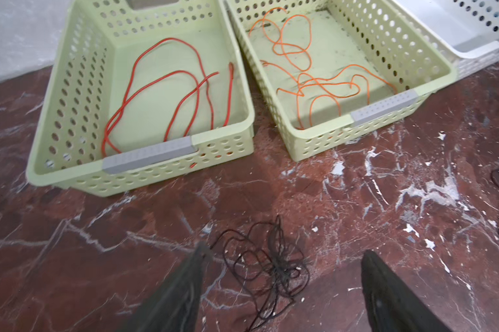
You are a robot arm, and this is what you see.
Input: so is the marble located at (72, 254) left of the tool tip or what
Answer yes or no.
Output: yes
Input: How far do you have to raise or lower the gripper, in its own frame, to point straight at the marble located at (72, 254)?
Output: Go 127 millimetres down.
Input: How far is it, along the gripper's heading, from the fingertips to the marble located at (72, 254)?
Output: Looks like 103 millimetres.
